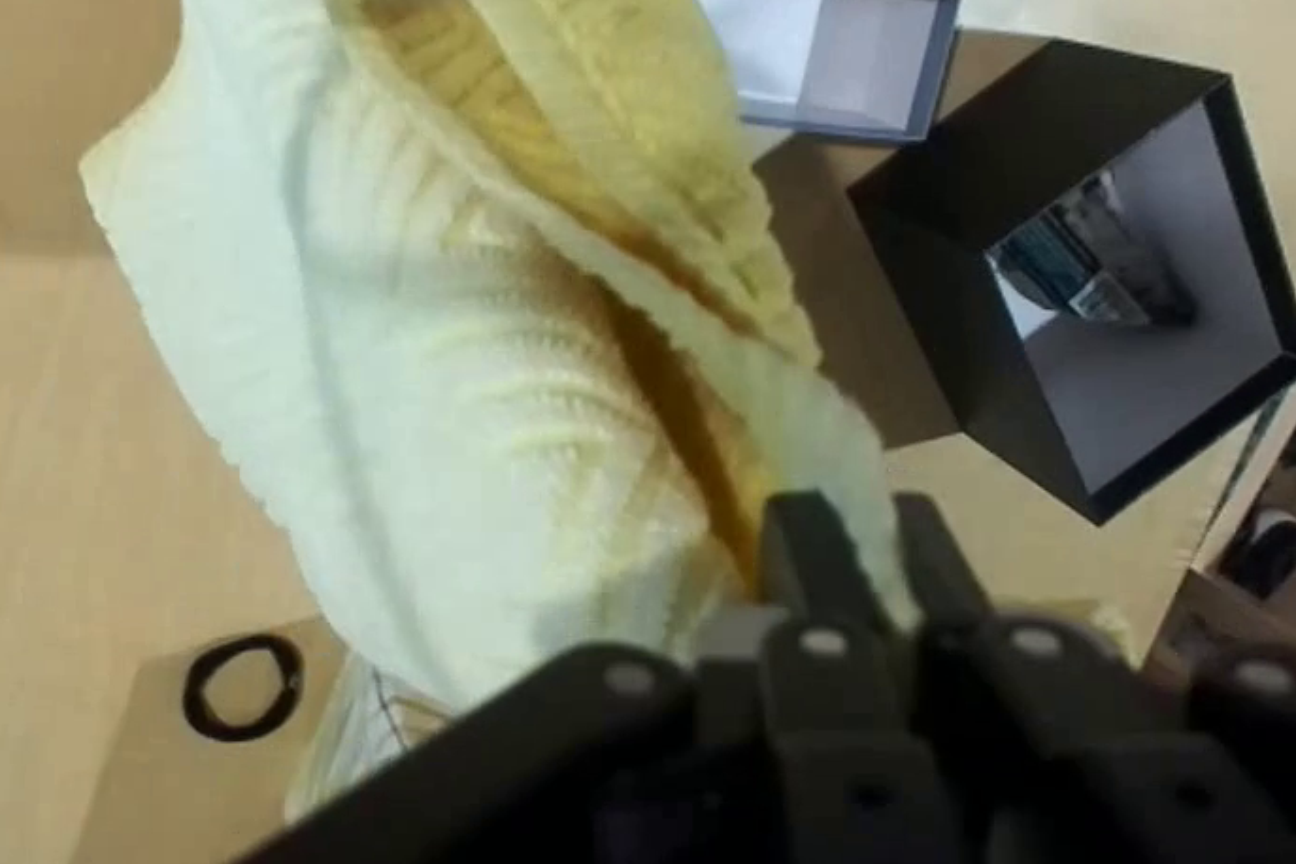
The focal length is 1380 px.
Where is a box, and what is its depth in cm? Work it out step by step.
Location: (1093, 402)
Edges: (979, 94), (1223, 432)
Apparent size = √((1223 - 979)² + (432 - 94)²) = 417 px
Physical size ≈ 18.4 cm
Distance from the camera = focal length · physical size / apparent size = 1380 · 18.4 / 417 = 60.9 cm
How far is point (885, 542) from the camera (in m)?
0.165
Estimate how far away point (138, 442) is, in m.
0.549
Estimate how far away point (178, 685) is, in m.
0.597
